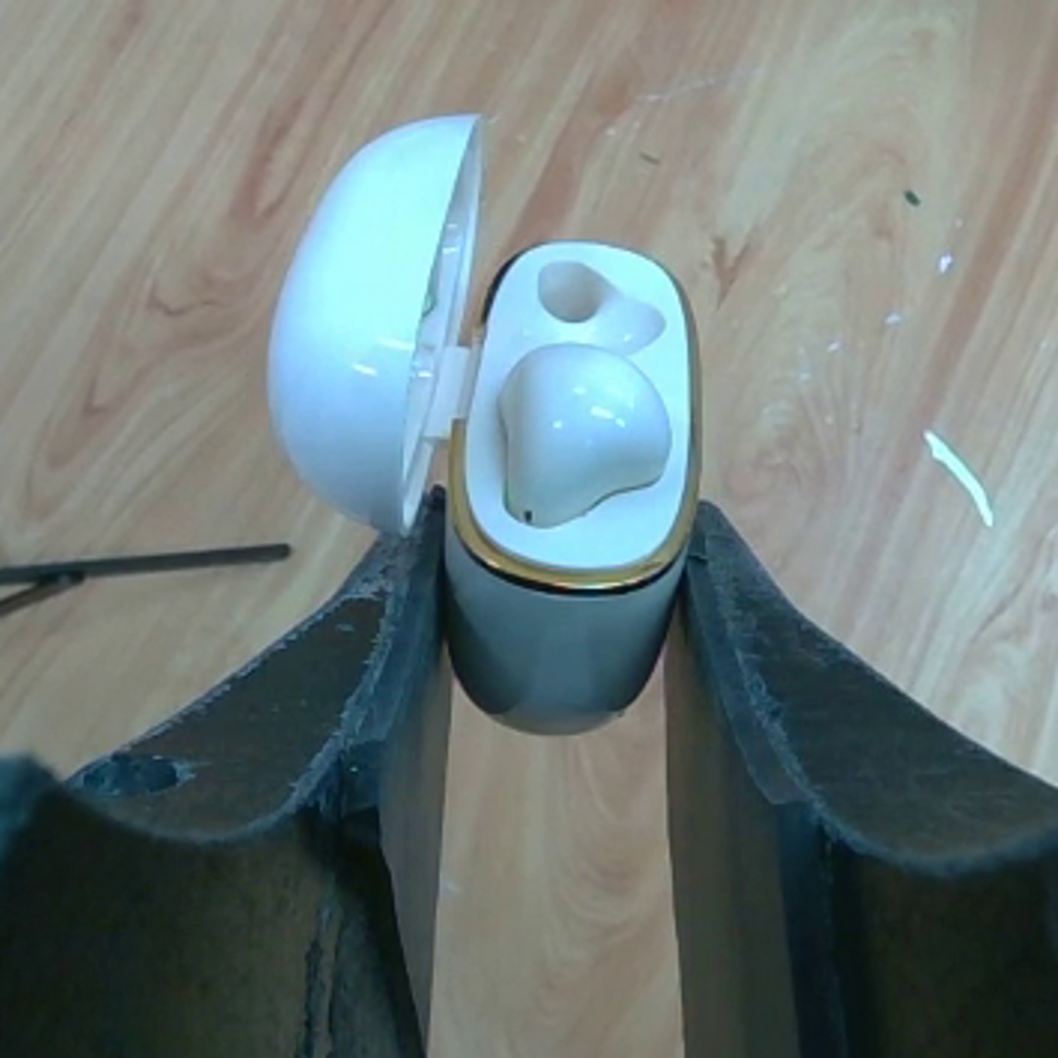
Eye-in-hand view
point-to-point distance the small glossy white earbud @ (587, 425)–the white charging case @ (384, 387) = 0.018 metres
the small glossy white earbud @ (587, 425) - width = 0.014 metres
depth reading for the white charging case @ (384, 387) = 0.101 metres
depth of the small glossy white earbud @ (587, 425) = 0.110 metres
